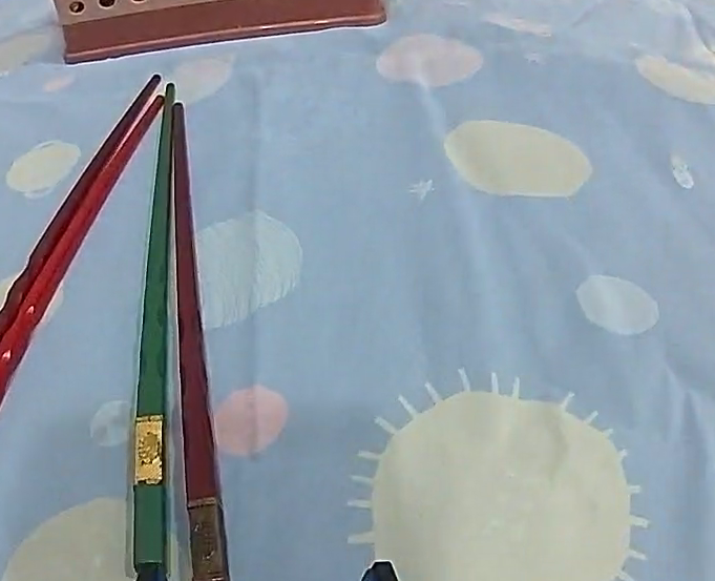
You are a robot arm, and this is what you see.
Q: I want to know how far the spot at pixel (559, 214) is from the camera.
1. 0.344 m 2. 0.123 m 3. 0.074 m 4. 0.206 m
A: 4.
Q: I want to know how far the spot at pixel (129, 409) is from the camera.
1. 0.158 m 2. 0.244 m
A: 1.
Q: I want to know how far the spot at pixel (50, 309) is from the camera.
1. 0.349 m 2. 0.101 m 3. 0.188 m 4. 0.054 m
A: 3.
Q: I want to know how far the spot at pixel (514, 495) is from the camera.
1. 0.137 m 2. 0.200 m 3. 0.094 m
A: 1.
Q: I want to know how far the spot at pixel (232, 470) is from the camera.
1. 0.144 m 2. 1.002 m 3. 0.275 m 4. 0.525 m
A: 1.
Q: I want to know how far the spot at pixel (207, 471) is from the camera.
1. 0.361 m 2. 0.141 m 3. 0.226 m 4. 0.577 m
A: 2.
